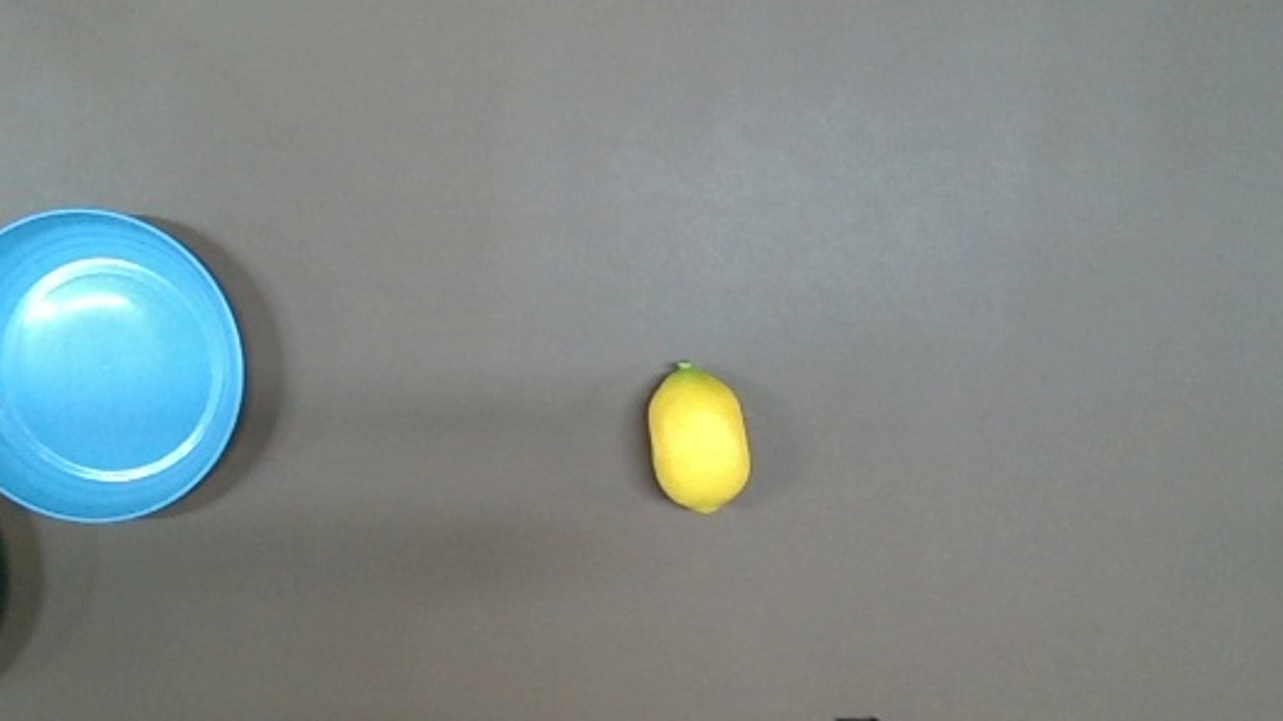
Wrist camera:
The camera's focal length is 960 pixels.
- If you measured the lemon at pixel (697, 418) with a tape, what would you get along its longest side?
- ~3.7 inches.
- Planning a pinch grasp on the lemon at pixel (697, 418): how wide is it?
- ~2.1 inches.
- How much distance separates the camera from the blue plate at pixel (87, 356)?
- ~23.9 inches.
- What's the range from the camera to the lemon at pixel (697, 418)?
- ~22.3 inches.
